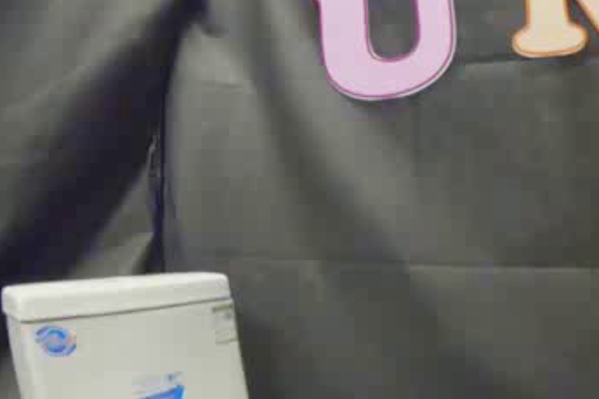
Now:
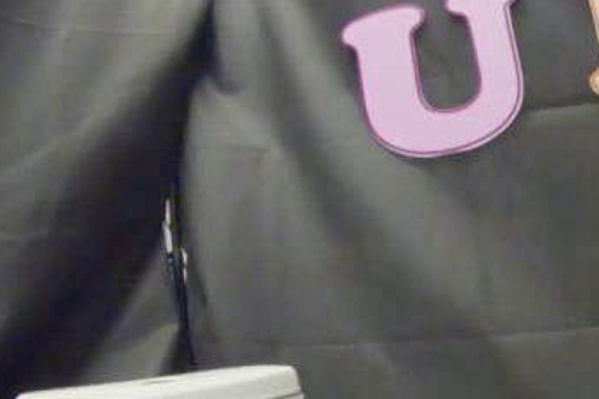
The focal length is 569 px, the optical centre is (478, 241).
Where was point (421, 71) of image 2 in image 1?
[371, 24]
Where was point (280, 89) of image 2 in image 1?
[256, 33]
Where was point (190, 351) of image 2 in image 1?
[160, 257]
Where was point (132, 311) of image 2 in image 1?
[115, 221]
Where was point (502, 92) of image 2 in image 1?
[437, 46]
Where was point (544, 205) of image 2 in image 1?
[458, 153]
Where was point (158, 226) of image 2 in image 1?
[145, 149]
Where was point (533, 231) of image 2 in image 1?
[446, 176]
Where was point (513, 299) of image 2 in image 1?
[422, 235]
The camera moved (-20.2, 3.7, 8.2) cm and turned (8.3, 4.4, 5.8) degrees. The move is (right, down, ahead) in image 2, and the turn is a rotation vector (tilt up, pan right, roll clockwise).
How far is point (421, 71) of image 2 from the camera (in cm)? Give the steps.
In image 1: (371, 24)
Lens distortion: too large to triangulate
Depth by eye ≈ 84.5 cm
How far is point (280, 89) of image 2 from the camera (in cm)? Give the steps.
In image 1: (256, 33)
Lens distortion: too large to triangulate
Depth by eye ≈ 88.9 cm
